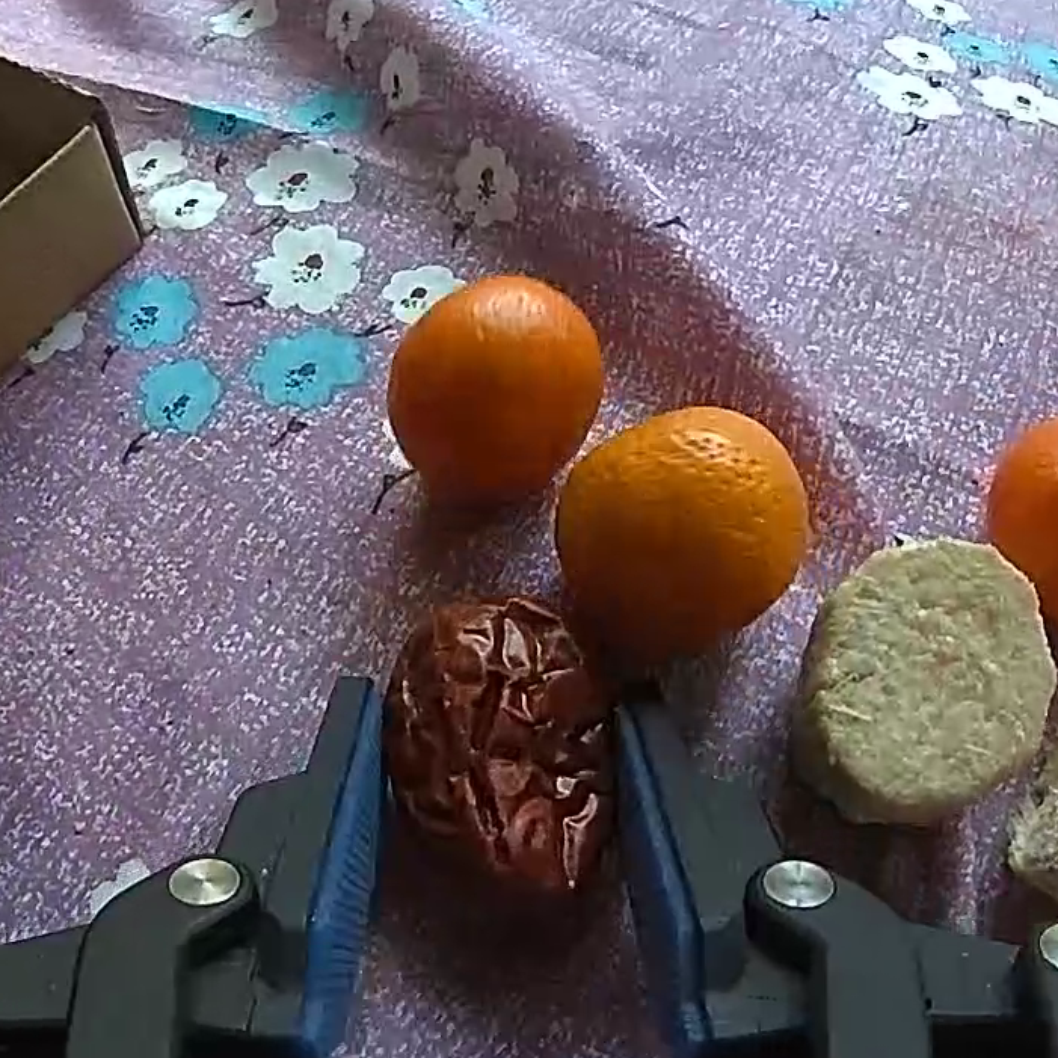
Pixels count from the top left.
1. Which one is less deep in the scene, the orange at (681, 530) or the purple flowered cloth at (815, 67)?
the orange
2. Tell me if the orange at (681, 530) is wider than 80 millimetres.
no
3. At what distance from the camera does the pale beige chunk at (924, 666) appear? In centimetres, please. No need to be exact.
10 centimetres
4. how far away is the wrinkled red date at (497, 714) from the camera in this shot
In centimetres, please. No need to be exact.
11 centimetres
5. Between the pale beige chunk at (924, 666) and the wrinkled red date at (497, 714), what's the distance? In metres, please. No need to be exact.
0.05 metres
